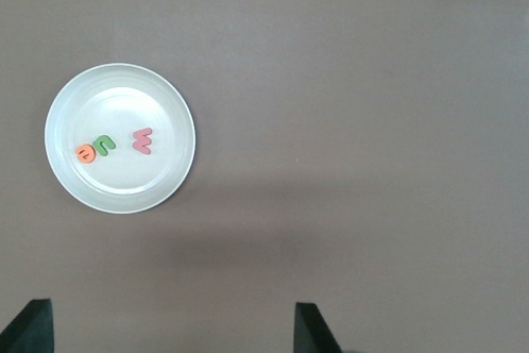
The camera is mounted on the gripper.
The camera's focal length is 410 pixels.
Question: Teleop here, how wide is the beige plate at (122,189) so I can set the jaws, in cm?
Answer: Approximately 20.0 cm.

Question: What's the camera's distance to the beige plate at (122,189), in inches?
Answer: 22.5 in from the camera.

